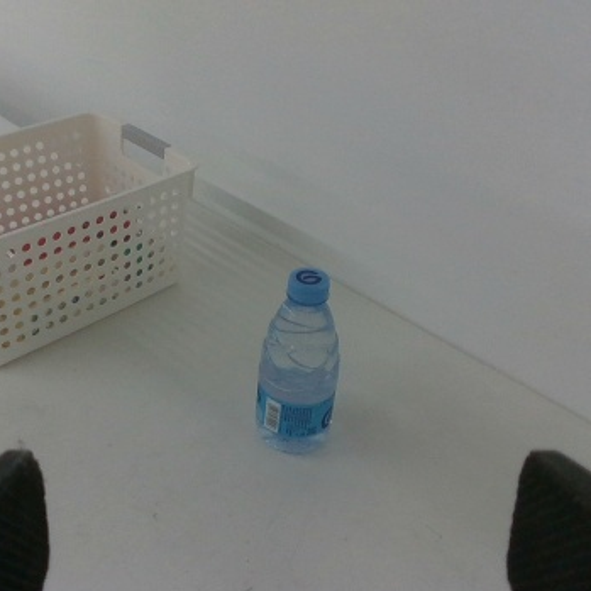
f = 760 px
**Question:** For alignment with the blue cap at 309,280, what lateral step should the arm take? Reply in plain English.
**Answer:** For the fingers to line up with the blue cap at 309,280, the hand should shift 0.045 m to the right.

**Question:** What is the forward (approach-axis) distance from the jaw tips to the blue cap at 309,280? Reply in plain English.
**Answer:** Ignoring sideways offset, the blue cap at 309,280 is ahead of the fingertips along the tool axis by 0.436 m.

